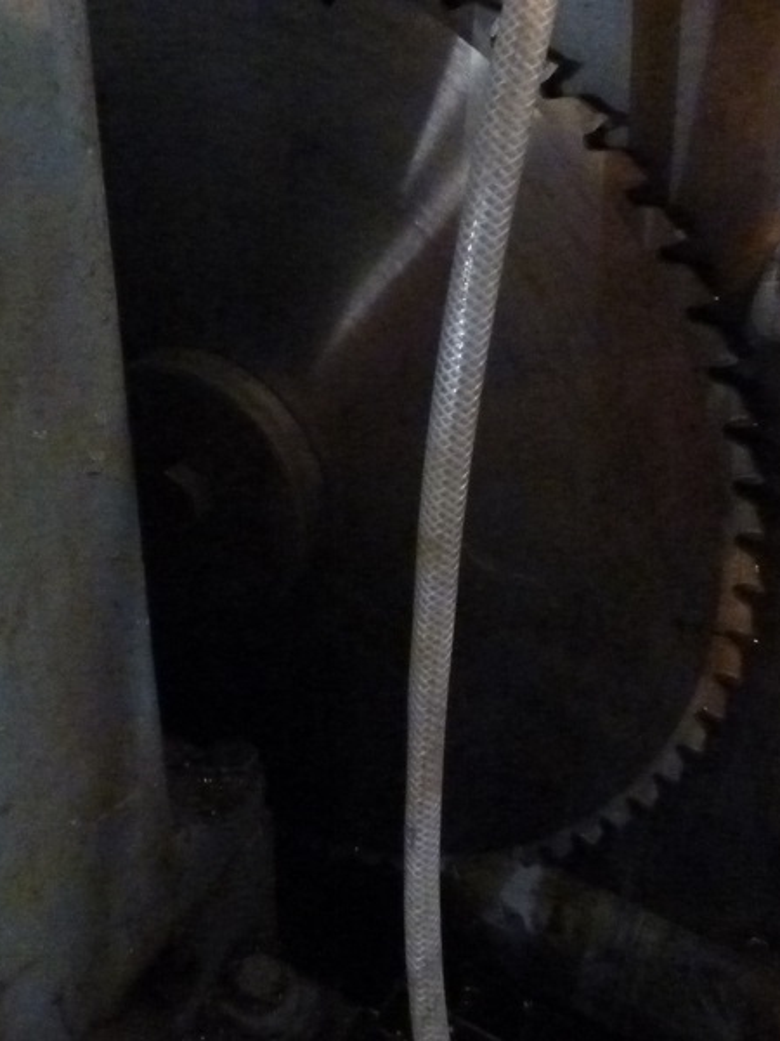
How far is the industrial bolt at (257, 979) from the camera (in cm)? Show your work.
Edges: (232, 979), (289, 979)
Actual span ≈ 3.6 cm
Apparent span = 289 - 232 = 57 px
Focal length ≈ 1080 px
Distance from the camera = focal length × actual span / apparent span = 1080 × 3.6 / 57 = 68.2 cm
